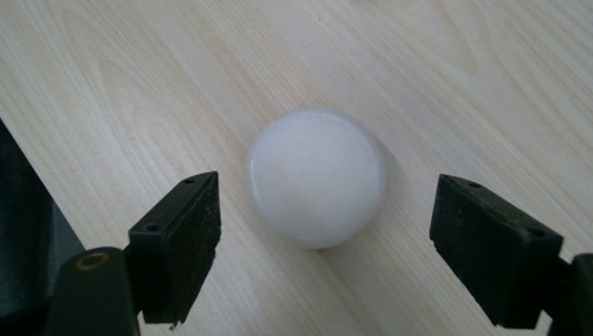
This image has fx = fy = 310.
Distance from the spot at pixel (x=515, y=16) to the spot at pixel (x=232, y=195) (mm)?
Approx. 193 mm.
How far is the spot at pixel (x=472, y=139) from me, looking through this camera (mm)?
Approx. 167 mm.
Work out how far the spot at pixel (x=427, y=284) is from the camera's viewpoint. [mm]
Approx. 159 mm.
Given 120 mm, is the spot at pixel (x=270, y=31) nearer the camera than that?
No.
Given the spot at pixel (x=512, y=282) and the spot at pixel (x=515, y=16), return the one closer to the camera.
The spot at pixel (x=512, y=282).
Depth estimate for the spot at pixel (x=178, y=62), please. [mm]
Approx. 181 mm.
Tell me how far into the scene the spot at pixel (x=232, y=195) sits, measured from the camera. [mm]
Approx. 170 mm.
